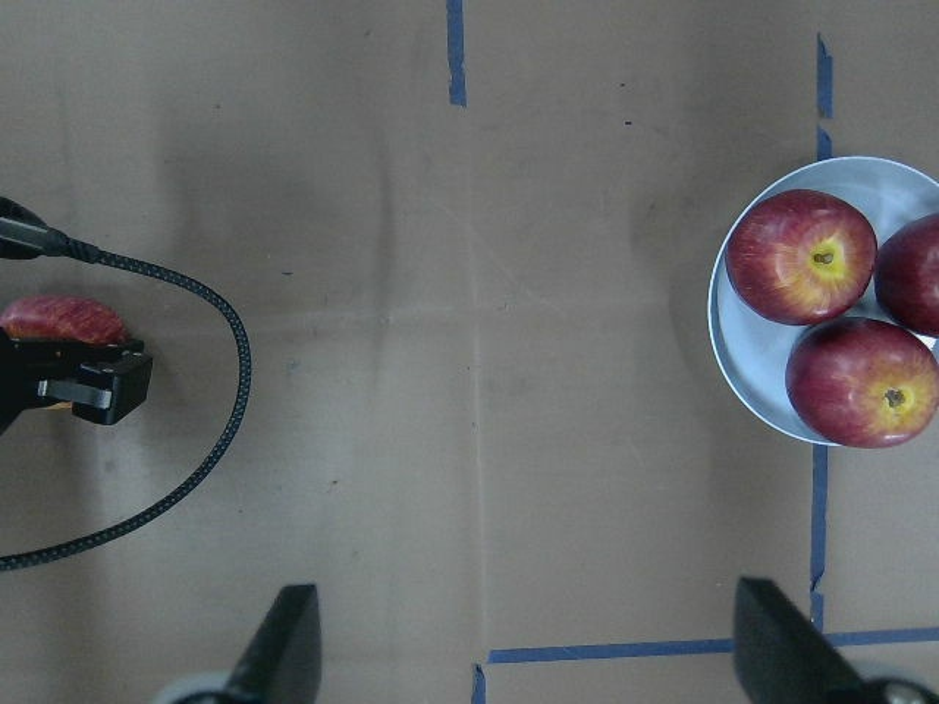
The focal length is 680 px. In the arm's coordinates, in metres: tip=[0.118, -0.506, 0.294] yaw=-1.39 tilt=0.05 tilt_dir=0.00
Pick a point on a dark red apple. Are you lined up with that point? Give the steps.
Dark red apple: at (907, 257)
Where the gripper would land: (488, 421)
Gap right in the picture ≈ 0.244 m
Gap up in the picture ≈ 0.102 m
Picture right, in the arm's axes = (cos(yaw), sin(yaw)) = (cos(-1.39), sin(-1.39)) = (0.180, -0.984)
Picture up, in the arm's axes = (-sin(yaw), cos(yaw)) = (0.984, 0.180)
Move = gap right · picture right + gap up · picture up = 0.244 · (0.180, -0.984) + 0.102 · (0.984, 0.180) = (0.144, -0.222) m
Goal = tip + move = (0.118, -0.506) + (0.144, -0.222) = (0.262, -0.728) m
Length of the move = √(0.144² + (-0.222)²) = 0.265 m
Lined up (within 0.02 m)? 0.265 ≥ 0.02, so no
